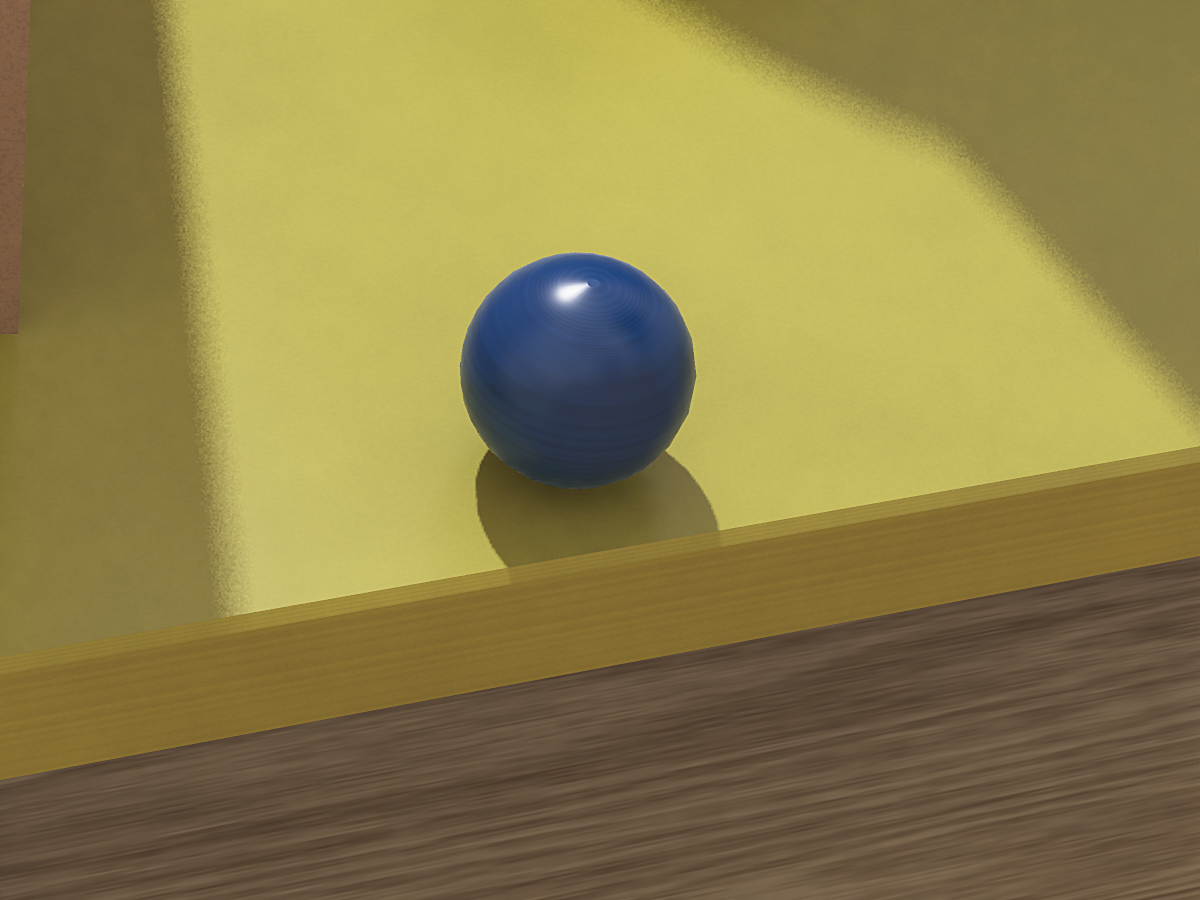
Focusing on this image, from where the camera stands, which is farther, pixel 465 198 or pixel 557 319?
pixel 465 198

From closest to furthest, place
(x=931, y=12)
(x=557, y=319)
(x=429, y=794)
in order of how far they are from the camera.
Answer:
1. (x=557, y=319)
2. (x=931, y=12)
3. (x=429, y=794)

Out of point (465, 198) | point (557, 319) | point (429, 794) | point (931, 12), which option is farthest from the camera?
point (429, 794)

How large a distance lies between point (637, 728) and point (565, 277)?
49.20 inches

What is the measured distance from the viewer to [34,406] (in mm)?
645

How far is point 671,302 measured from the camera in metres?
0.64

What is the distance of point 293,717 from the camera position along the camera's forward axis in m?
0.64

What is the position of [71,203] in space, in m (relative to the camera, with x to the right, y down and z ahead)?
(-0.095, -0.044, 0.683)

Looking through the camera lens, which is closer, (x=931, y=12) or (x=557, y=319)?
(x=557, y=319)

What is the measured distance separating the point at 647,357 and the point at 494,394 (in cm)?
2.6

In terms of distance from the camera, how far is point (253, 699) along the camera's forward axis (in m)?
0.63

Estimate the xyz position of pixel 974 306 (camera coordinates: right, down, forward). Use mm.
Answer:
(69, -26, 696)

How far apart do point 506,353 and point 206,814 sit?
1.19 metres

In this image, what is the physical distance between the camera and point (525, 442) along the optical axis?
627 millimetres

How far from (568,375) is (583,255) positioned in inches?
0.98

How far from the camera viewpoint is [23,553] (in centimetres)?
62.0

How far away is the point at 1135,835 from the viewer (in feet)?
6.10

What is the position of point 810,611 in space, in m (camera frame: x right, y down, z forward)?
(0.037, 0.028, 0.667)

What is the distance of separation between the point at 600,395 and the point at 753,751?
1.26 m

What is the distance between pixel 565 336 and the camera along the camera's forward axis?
62.1 cm

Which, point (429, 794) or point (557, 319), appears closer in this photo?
point (557, 319)

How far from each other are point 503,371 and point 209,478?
55 mm

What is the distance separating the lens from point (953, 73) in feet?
2.44
